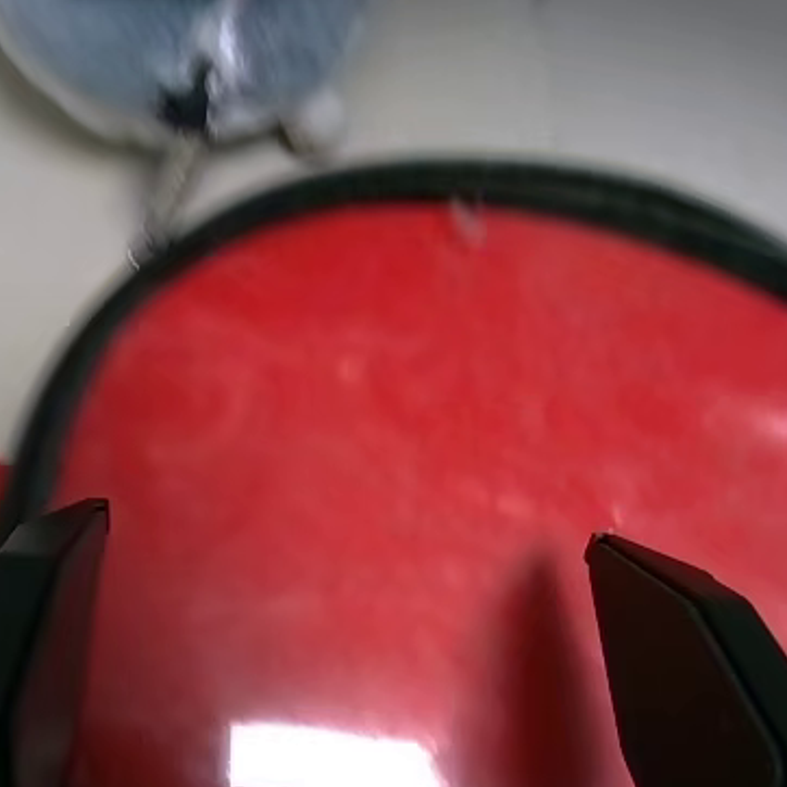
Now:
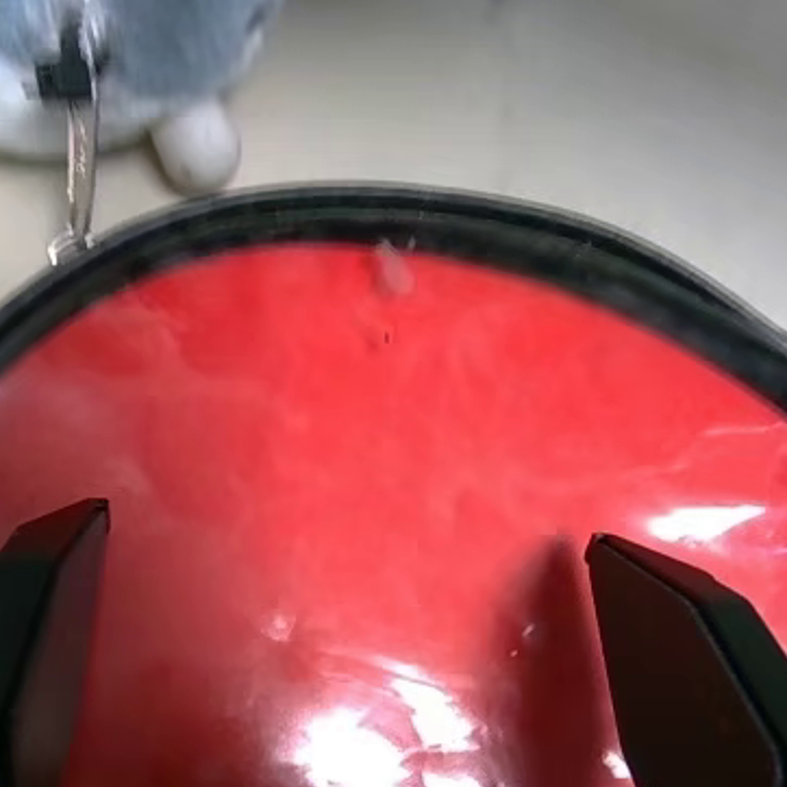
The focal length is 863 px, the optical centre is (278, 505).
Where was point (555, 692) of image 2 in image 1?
moved
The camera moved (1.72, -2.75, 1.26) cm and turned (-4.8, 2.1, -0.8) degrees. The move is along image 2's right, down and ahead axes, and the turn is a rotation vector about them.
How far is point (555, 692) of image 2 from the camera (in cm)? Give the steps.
In image 1: it moved, so can't triangulate
Estimated depth ≈ 12.8 cm
